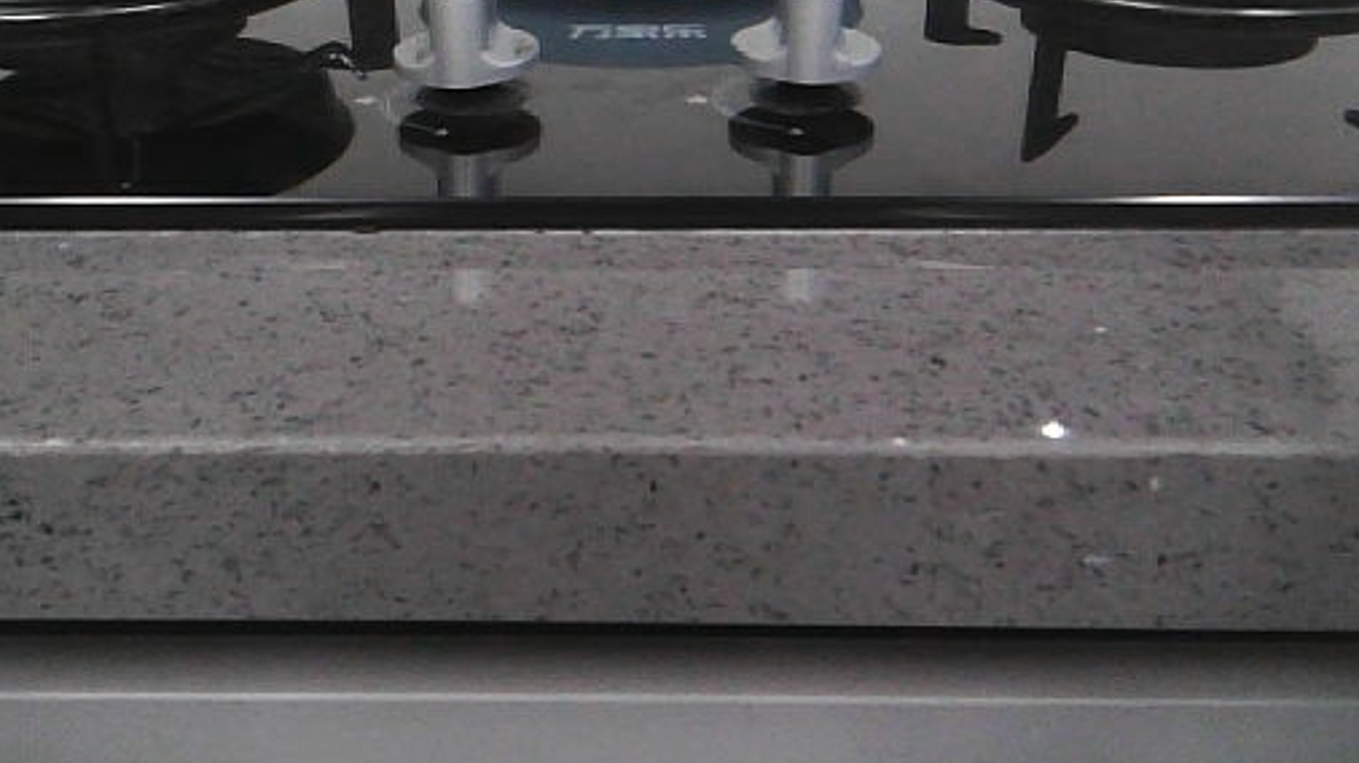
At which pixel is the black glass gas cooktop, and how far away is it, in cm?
(635, 114), 84.9 cm
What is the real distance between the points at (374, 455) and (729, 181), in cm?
64.6
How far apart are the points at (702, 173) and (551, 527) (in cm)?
63.2
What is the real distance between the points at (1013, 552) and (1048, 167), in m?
0.653
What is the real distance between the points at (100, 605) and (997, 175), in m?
0.706
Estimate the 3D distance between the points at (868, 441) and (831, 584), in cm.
3.0
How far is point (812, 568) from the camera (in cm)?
24.2
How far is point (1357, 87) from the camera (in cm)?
81.8
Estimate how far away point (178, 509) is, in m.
0.239
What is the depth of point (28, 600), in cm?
24.7
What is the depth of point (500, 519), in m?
0.239
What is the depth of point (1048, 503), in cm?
23.6
